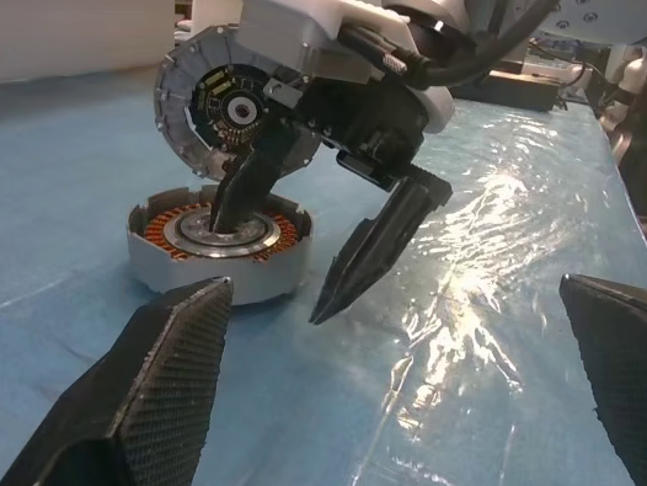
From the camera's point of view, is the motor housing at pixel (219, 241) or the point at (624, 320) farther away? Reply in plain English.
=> My answer is the motor housing at pixel (219, 241).
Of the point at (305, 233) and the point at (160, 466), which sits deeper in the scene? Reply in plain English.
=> That's the point at (305, 233).
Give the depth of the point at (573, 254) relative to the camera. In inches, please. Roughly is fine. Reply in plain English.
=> About 13 inches from the camera.
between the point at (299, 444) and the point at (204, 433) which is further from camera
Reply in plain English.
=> The point at (299, 444).
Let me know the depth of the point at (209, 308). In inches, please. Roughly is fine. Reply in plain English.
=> Its depth is about 4 inches.
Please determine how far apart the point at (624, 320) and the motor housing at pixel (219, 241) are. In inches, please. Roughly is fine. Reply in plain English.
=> 7 inches or so.
